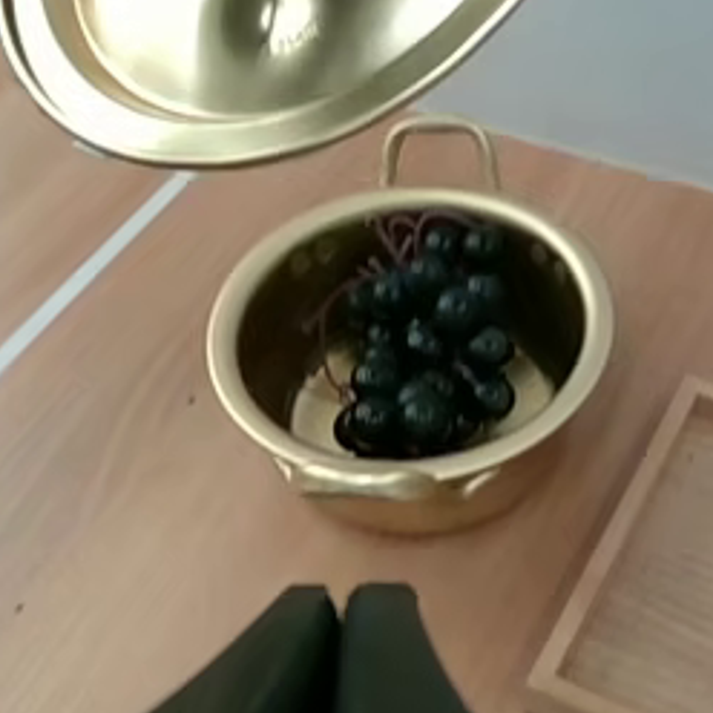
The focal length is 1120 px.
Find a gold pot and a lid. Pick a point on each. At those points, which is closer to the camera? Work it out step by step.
Gold pot: pixel (268, 369), depth ~ 49.1 cm
Lid: pixel (185, 30), depth ~ 30.0 cm
Compare the depths: 30.0 < 49.1
Closer to the camera: lid
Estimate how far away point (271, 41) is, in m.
0.292
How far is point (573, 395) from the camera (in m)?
0.427
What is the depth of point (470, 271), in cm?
50.3
